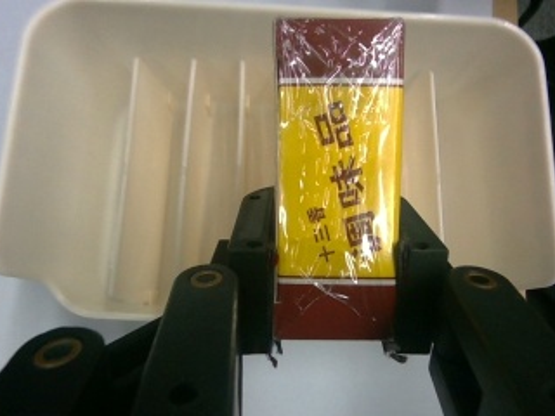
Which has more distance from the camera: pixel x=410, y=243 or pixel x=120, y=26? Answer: pixel x=120, y=26
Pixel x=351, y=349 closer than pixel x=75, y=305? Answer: no
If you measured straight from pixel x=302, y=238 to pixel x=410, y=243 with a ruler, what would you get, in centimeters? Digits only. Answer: 2.3
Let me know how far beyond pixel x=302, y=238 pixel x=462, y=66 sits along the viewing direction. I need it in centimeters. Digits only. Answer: 11.5
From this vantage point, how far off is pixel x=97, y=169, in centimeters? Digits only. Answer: 21.4
